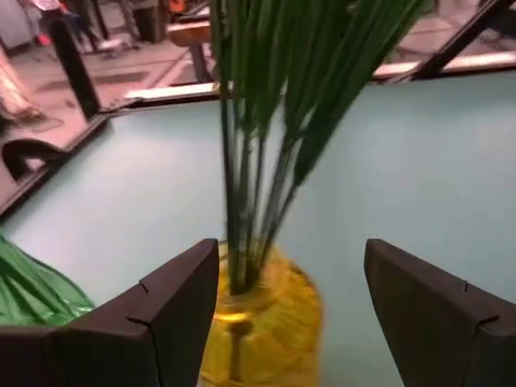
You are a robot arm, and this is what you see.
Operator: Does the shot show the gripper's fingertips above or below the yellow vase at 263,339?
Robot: above
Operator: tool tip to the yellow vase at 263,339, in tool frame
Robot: left 11 mm, down 43 mm, forward 11 mm
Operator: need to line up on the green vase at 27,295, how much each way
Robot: left 159 mm, down 77 mm
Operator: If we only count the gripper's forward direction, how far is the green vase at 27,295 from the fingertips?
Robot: 85 mm
